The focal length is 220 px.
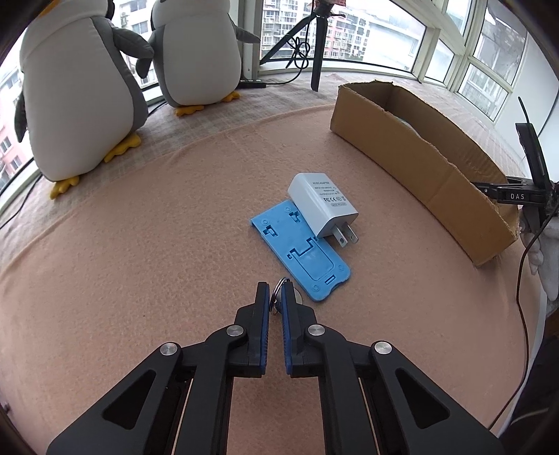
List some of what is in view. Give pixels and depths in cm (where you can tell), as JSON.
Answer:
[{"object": "box", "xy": [419, 165], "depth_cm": 16.6}, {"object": "blue plastic stand", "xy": [300, 249], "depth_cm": 14.7}, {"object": "ring", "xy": [274, 297]}, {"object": "black tripod", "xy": [318, 47]}, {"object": "white charger", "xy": [323, 205], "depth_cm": 14.0}]

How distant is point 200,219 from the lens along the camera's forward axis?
159mm

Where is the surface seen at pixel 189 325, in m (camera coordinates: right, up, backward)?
(-0.054, -0.058, -0.118)

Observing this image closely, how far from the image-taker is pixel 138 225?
5.98 inches

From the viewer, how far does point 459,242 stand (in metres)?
0.164

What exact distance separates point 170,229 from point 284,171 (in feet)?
0.369

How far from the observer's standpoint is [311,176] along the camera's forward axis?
0.516 ft

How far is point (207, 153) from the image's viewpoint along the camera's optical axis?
0.201m

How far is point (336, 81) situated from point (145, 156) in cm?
41.9

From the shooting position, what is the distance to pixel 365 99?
0.173m

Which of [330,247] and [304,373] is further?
[330,247]

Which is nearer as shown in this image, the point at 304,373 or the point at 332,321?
the point at 304,373

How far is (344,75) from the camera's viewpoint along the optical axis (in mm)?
422

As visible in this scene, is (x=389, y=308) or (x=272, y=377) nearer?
(x=272, y=377)

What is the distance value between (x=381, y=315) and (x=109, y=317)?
19.4cm

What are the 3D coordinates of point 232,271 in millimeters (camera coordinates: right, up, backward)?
(-29, -26, -140)

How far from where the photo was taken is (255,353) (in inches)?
2.75

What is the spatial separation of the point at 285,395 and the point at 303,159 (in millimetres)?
199
